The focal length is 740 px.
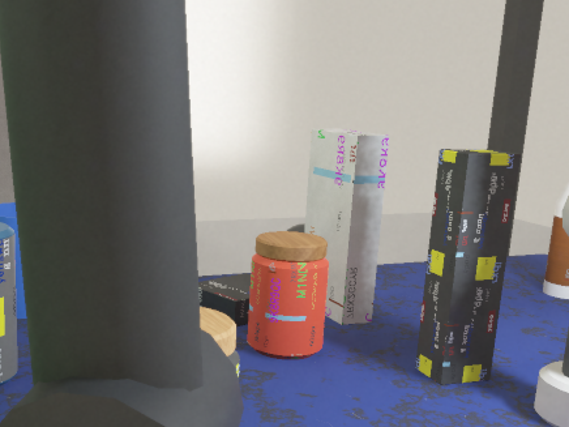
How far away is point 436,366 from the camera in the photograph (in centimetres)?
62.4

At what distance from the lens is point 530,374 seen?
0.661 m

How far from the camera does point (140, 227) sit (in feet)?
0.811

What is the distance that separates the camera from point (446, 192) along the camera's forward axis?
61.1 cm

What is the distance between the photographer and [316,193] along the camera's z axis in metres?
0.792

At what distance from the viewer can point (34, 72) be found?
236mm

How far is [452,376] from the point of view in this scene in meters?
0.622

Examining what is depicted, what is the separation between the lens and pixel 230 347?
38.4 centimetres
